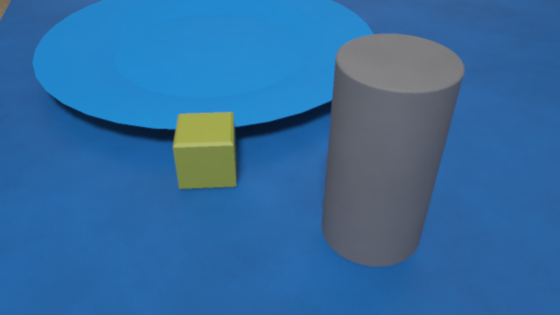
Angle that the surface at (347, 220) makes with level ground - 90 deg
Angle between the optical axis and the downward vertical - 52 deg
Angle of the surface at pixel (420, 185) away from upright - 0 deg
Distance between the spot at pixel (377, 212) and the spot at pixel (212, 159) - 8.9cm
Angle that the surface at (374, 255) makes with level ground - 90 deg
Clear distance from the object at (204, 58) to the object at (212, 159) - 0.4cm
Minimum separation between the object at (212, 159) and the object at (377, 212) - 4.9cm
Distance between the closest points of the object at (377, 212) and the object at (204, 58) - 6.1cm
